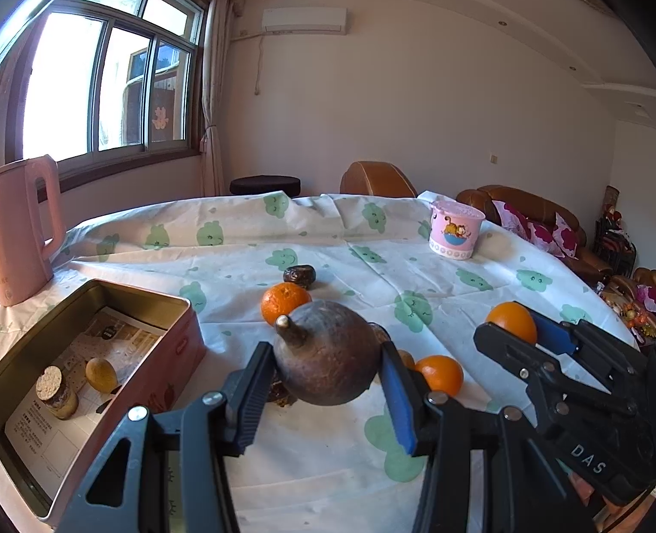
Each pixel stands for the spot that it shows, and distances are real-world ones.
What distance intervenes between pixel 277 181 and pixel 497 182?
2325 millimetres

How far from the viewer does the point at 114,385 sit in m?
0.134

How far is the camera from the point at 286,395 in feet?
0.503

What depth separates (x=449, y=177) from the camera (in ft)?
7.846

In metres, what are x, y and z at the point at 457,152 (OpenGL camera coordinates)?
(1.312, 1.179, -2.269)

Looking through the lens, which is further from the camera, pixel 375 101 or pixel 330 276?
pixel 375 101

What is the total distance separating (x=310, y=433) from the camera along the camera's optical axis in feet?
0.460

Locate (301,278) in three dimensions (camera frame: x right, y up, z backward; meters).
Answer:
(-0.029, -0.013, -0.285)

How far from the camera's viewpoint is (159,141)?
149.2 cm

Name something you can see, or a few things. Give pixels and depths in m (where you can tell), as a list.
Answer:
- small yellow fruit [101, 374]
- orange [511, 322]: 0.117 m
- stub stem [329, 357]: 0.094 m
- corked jar [54, 393]
- dark date [300, 276]: 0.285 m
- tangerine [285, 303]: 0.219 m

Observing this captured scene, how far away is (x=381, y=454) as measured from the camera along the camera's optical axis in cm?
12.7

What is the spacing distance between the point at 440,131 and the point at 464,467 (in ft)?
9.126

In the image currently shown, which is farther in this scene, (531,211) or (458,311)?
(531,211)

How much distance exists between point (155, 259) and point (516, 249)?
0.599 m

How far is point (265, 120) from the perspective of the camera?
7.177ft

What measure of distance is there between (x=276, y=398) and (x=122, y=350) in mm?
154

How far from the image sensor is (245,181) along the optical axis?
2.059 metres

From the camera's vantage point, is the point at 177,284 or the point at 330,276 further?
the point at 330,276
